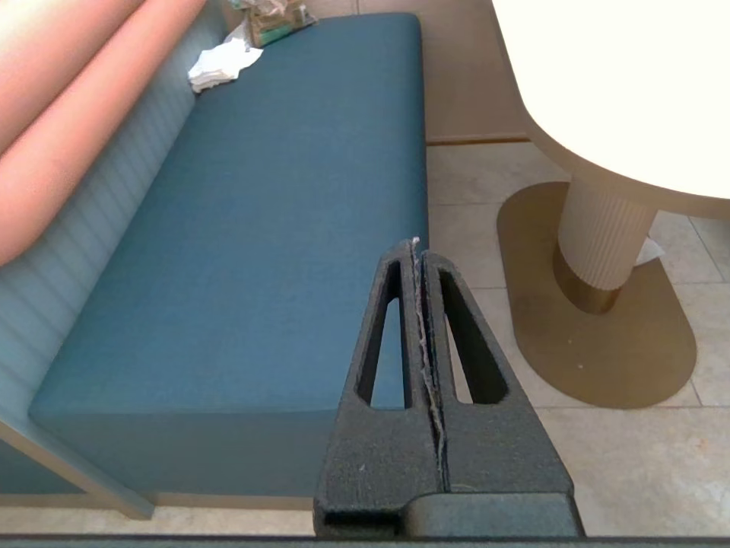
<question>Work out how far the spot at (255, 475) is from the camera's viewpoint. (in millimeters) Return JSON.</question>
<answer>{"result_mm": 716}</answer>
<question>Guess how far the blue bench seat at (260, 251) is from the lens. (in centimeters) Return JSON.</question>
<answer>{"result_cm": 71.6}</answer>
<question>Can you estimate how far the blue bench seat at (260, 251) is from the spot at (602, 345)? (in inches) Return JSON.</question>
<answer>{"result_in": 31.5}</answer>
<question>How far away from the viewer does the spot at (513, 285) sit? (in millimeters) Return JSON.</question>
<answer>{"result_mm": 1235}</answer>
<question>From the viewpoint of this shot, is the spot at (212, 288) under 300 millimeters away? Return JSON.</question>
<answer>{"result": false}</answer>
